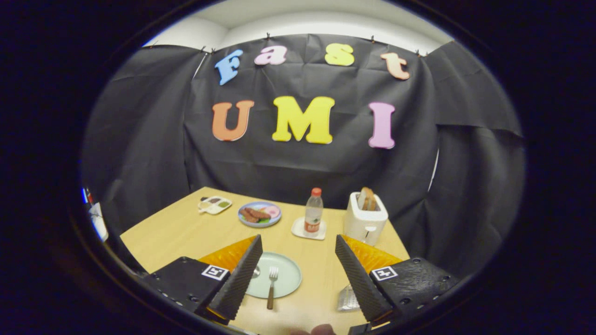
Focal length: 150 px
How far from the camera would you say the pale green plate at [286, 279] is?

About 30.7 cm.

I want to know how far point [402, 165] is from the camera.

74.3 cm from the camera.

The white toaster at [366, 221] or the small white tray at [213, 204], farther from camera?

The small white tray lies farther out.

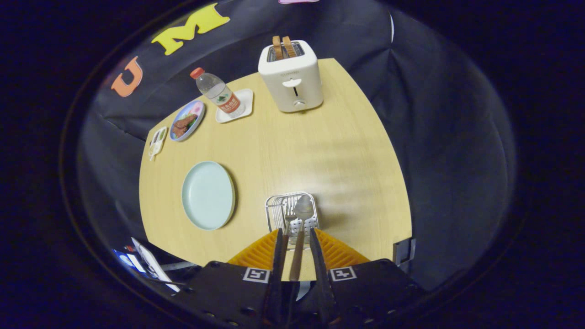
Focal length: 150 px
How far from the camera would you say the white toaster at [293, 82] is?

About 24.9 cm.

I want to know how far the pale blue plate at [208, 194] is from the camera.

34.7 cm from the camera.

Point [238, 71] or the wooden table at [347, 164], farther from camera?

Point [238, 71] lies farther out.

